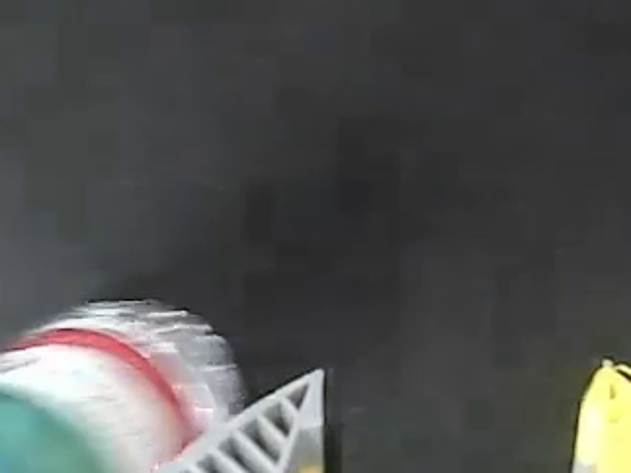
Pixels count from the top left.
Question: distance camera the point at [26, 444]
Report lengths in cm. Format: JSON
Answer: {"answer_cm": 18.5}

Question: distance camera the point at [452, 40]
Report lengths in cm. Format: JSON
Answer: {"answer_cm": 22.8}

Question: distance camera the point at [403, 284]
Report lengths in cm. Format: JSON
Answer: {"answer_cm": 24.0}

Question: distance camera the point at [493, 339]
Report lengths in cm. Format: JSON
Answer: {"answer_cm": 23.8}

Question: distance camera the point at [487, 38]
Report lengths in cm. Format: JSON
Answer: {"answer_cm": 22.6}

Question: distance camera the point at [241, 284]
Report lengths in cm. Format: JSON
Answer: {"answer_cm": 24.9}

